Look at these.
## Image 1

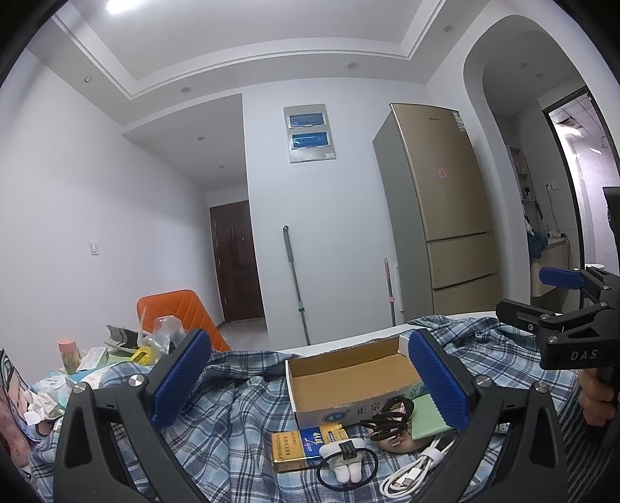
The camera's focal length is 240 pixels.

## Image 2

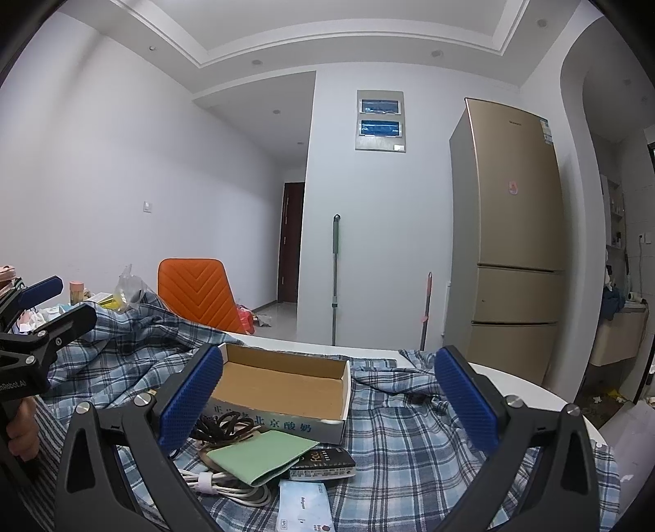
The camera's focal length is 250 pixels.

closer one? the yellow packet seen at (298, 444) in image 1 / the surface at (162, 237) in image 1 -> the yellow packet seen at (298, 444) in image 1
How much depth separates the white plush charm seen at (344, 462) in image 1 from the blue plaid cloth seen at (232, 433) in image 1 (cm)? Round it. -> 6 centimeters
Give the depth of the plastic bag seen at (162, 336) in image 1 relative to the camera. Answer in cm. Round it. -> 31 centimeters
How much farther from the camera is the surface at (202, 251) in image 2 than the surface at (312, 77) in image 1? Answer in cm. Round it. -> 81 centimeters
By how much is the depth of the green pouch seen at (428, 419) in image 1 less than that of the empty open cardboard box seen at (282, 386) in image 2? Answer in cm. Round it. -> 19 centimeters
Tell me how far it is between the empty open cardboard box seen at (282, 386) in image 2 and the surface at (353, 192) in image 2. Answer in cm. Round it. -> 134 centimeters
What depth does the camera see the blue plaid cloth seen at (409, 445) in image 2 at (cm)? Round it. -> 25 centimeters
